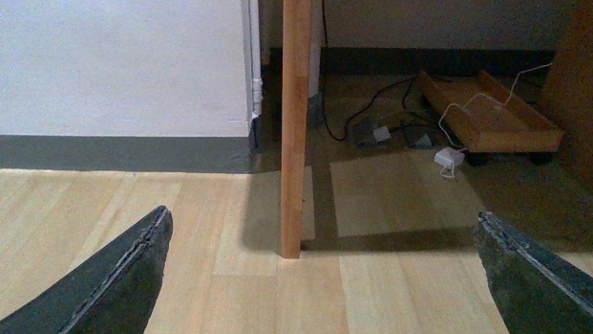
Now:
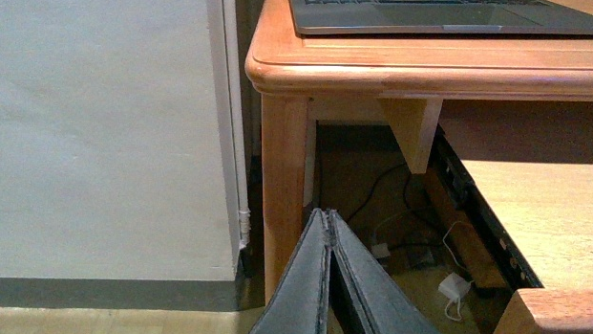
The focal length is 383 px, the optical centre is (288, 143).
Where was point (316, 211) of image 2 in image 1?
on the gripper
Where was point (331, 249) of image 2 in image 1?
on the gripper
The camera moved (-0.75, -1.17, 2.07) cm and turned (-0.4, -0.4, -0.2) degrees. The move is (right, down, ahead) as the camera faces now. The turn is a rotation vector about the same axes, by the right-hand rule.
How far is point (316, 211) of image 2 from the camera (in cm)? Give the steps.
In image 1: it moves with the camera, so can't triangulate
Estimated depth ≈ 9.5 cm
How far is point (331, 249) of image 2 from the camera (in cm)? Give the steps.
In image 1: it moves with the camera, so can't triangulate
Estimated depth ≈ 8.1 cm
